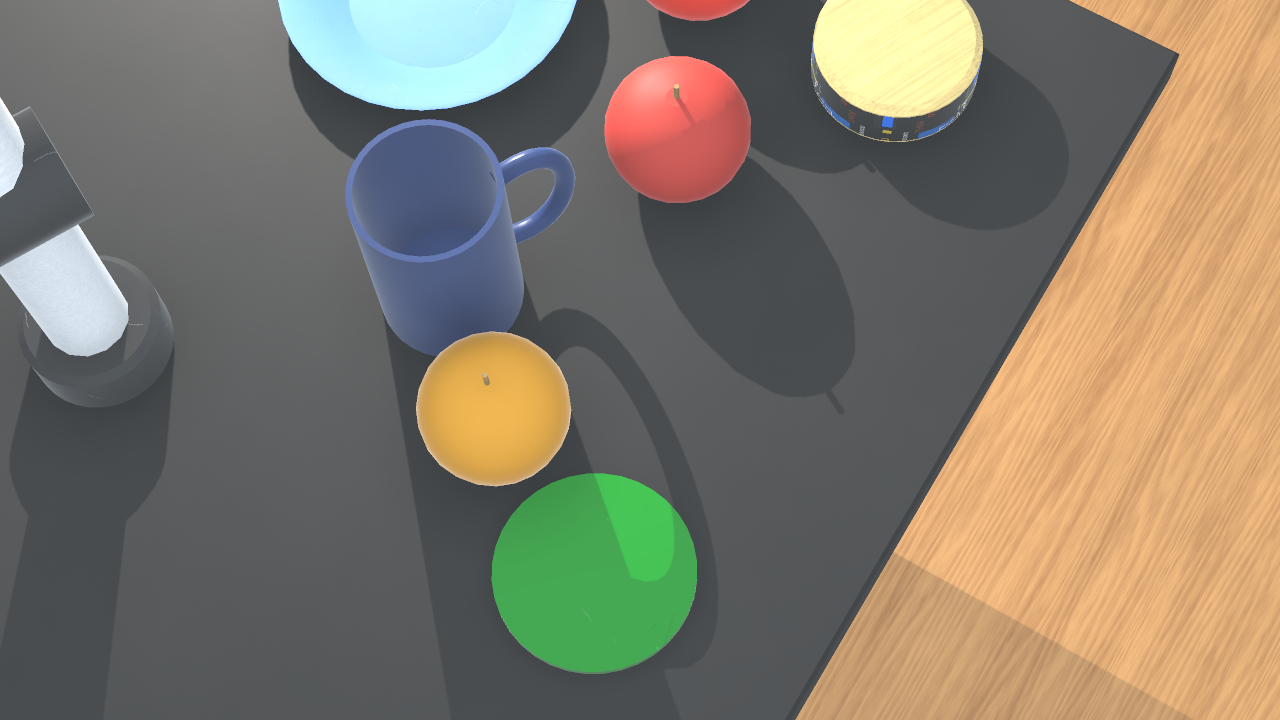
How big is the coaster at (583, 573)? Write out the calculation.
Physical span ≈ 9.6 cm
Edge pixels: (492, 573), (696, 573)
Span in the image = 696 − 492 = 204 px
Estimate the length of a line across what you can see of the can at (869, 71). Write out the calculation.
Physical span ≈ 8.3 cm
Edge pixels: (811, 71), (978, 71)
Span in the image = 978 − 811 = 167 px
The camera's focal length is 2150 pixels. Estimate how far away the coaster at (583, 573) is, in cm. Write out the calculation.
Distance = focal length × physical span ÷ span in the image = 2150 × 9.6 ÷ 204 = 101.2 cm
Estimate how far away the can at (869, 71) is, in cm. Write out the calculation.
Distance = focal length × physical span ÷ span in the image = 2150 × 8.3 ÷ 167 = 106.9 cm
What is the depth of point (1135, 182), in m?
1.80
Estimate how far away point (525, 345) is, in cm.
99.5
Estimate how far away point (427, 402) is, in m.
0.99
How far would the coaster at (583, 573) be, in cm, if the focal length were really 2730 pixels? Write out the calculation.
Distance = focal length × physical span ÷ span in the image = 2730 × 9.6 ÷ 204 = 128.5 cm
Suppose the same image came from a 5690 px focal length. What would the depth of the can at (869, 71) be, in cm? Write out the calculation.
Distance = focal length × physical span ÷ span in the image = 5690 × 8.3 ÷ 167 = 282.8 cm
